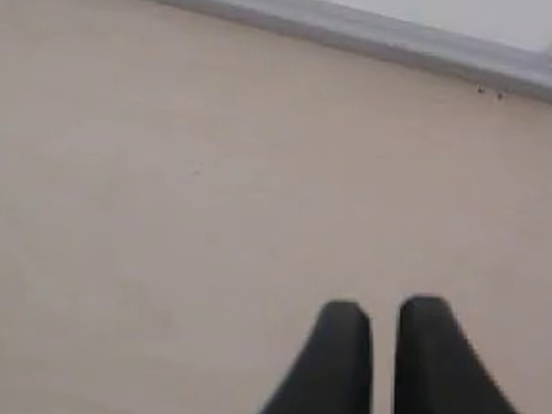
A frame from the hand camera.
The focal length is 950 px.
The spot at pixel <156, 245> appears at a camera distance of 368 mm.
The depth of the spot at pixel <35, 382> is 384 mm.
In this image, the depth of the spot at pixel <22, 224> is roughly 389 mm.
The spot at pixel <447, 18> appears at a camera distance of 325 mm.
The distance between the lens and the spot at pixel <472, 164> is 326 mm.
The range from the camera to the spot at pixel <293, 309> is 347 mm.
